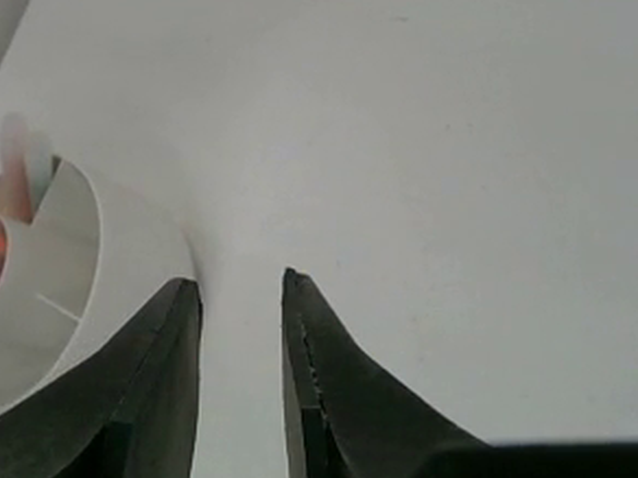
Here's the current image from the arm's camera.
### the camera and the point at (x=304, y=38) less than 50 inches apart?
yes

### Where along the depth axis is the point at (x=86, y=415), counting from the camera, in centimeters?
8.7 centimeters

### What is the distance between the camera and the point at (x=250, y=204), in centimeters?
51.2 centimeters

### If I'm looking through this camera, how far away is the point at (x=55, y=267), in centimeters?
45.8 centimeters

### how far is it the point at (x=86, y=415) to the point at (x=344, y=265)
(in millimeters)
377 millimeters

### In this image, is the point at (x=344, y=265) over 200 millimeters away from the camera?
yes

